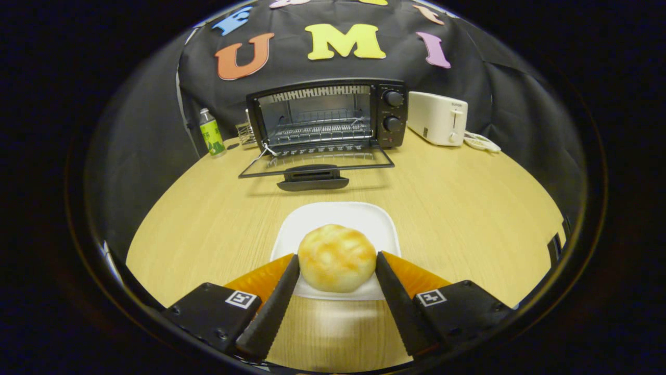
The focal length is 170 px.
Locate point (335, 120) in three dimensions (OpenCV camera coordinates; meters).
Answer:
(-0.004, -0.265, 0.487)

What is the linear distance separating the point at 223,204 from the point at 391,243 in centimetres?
28.1

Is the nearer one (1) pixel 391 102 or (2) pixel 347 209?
(2) pixel 347 209

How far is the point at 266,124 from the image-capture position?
33.2cm

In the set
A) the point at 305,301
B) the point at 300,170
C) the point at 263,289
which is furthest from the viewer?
the point at 300,170

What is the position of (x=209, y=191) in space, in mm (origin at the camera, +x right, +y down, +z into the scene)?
(-282, -8, 301)

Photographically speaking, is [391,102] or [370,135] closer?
[391,102]

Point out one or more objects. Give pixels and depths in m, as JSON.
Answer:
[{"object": "white plate", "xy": [312, 219], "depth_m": 0.216}, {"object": "pale wooden table", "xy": [457, 208], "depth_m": 0.210}, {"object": "green-labelled bottle", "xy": [212, 133], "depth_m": 0.403}, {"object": "black toaster oven", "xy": [327, 115], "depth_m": 0.489}, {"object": "white toaster", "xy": [437, 117], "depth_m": 0.338}, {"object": "round golden bun", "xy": [336, 257], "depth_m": 0.130}]

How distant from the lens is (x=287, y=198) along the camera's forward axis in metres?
0.26

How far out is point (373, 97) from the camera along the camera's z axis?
0.920 ft

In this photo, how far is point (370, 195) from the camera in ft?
0.83

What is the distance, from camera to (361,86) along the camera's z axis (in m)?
0.26

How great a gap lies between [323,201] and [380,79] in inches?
11.24

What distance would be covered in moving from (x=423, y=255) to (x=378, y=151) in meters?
0.29

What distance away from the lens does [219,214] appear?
239 mm

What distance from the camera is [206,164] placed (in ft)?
1.46

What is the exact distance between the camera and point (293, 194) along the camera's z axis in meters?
0.27

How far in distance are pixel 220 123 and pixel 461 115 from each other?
3.109 ft
